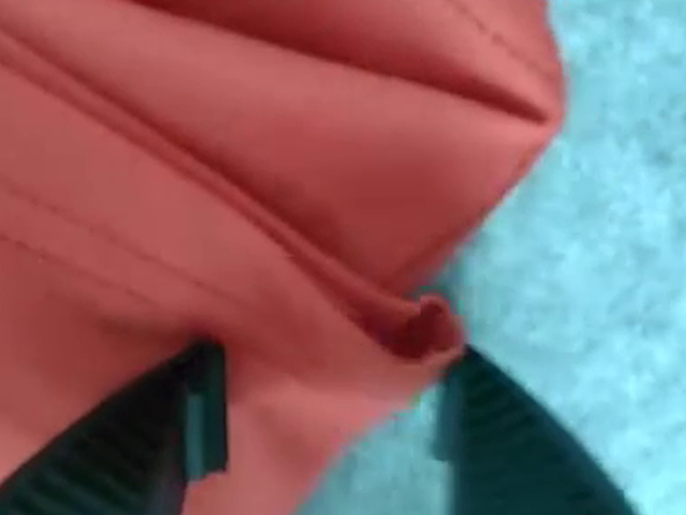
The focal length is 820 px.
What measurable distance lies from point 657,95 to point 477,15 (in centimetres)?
3.3

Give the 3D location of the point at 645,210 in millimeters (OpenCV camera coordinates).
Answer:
(43, -7, 122)

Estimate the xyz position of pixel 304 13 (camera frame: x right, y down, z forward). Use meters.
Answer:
(-0.004, -0.029, 0.096)

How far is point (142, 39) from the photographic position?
0.094 metres

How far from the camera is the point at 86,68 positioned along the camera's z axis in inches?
3.77

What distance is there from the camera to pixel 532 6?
98 millimetres

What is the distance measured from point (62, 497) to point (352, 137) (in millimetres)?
55

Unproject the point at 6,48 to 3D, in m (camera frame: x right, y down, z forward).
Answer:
(-0.040, -0.025, 0.094)

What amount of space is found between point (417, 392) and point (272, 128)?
0.044 meters

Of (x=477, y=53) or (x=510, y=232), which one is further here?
(x=510, y=232)

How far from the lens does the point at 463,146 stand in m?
0.102

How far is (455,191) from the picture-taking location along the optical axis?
0.349 feet

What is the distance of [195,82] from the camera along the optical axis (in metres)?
0.097

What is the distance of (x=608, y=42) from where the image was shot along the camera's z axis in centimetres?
11.0

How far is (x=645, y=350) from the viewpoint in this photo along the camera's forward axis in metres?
0.133

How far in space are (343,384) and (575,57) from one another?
54mm

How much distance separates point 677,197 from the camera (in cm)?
12.1

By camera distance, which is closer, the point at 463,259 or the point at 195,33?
the point at 195,33

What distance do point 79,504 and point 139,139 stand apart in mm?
44

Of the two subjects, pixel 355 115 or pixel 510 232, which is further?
pixel 510 232

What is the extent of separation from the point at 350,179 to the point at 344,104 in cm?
1.1
